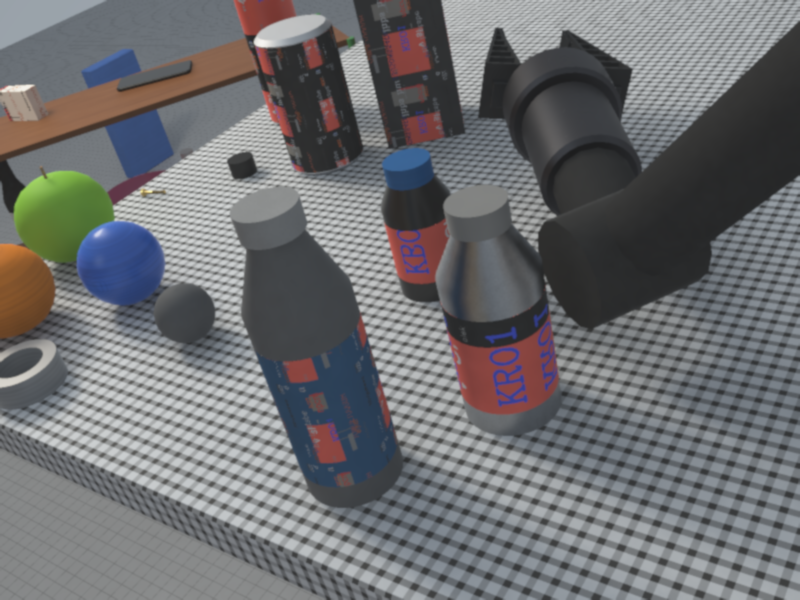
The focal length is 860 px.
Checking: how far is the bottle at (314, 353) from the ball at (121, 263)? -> 11.0 in
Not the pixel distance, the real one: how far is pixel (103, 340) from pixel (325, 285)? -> 11.7 in
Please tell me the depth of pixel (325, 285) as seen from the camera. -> 14.5 in
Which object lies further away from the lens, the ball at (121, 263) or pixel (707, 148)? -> the ball at (121, 263)
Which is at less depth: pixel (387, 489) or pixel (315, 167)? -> pixel (387, 489)
